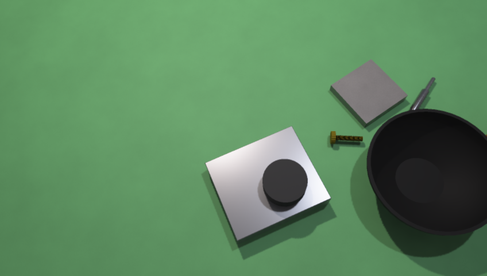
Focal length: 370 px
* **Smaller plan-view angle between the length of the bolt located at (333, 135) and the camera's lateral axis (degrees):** 5
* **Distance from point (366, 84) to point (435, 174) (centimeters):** 10
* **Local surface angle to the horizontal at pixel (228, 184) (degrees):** 0
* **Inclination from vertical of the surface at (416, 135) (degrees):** 48
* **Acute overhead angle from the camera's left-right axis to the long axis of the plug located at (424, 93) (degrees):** 54
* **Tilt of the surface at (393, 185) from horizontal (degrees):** 32
